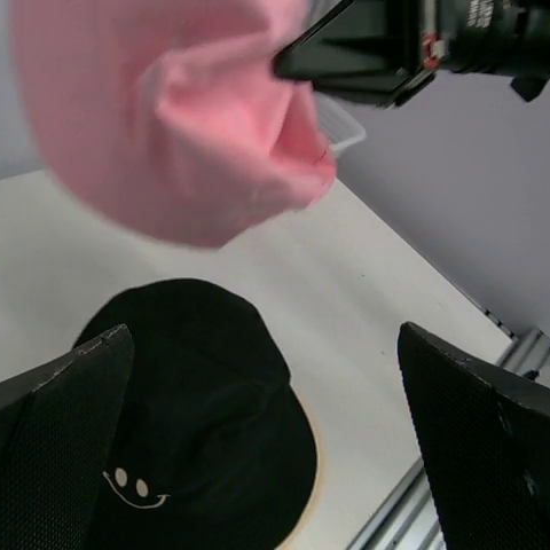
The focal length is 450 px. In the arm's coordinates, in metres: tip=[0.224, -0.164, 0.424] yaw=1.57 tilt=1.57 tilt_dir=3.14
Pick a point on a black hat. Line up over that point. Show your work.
Black hat: pixel (212, 464)
Spot straight below the gripper: (177, 494)
Offset right in the picture: about 0.019 m
Offset up in the picture: about 0.015 m
Picture right, in the arm's axes = (cos(yaw), sin(yaw)) = (cos(1.57), sin(1.57)) = (0.001, 1.000)
Picture up, in the arm's axes = (-sin(yaw), cos(yaw)) = (-1.000, 0.001)
Move = offset right * picture right + offset up * picture up = 0.019 * (0.001, 1.000) + 0.015 * (-1.000, 0.001) = (-0.015, 0.019) m
New position = tip + move = (0.224, -0.164) + (-0.015, 0.019) = (0.209, -0.145) m
Distance to move = sqrt((-0.015)^2 + 0.019^2) = 0.024 m
Lined up to begin with (within 0.02 m)? 0.024 >= 0.02, so no
